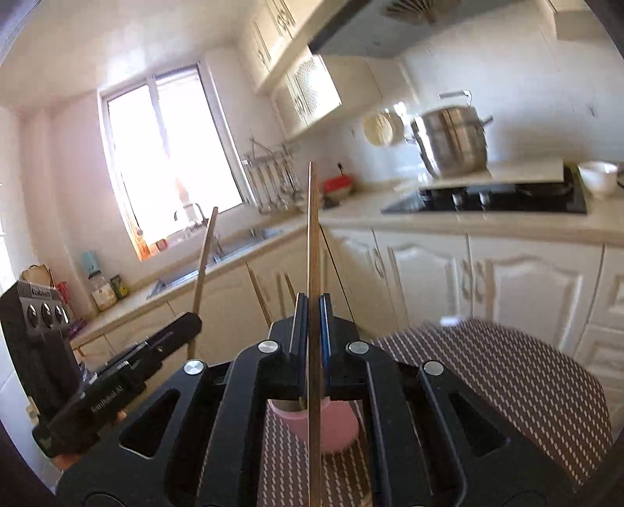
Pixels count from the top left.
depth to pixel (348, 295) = 4.5 ft.
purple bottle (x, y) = Not in frame.
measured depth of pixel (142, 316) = 2.9 ft.
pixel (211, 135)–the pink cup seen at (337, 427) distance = 6.2 ft.
